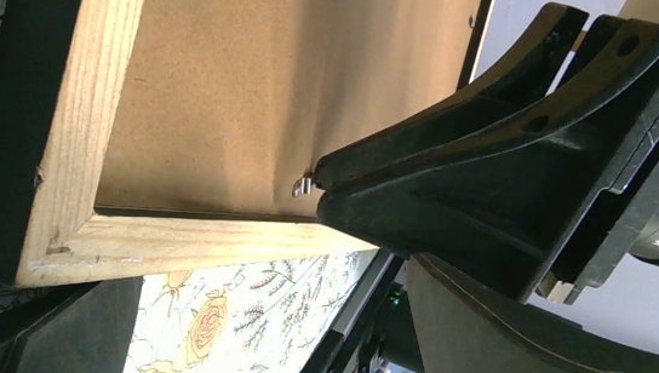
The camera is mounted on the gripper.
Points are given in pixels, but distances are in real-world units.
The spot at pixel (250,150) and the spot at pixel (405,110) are 17.2 cm apart.
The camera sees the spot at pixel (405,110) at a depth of 32.7 cm.
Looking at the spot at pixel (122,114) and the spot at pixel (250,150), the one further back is the spot at pixel (250,150).
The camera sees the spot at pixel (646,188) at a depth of 17.5 cm.
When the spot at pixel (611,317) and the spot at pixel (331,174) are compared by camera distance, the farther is the spot at pixel (611,317).
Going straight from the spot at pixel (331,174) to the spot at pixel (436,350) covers 10.8 cm.
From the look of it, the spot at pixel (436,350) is 12.4 cm from the camera.
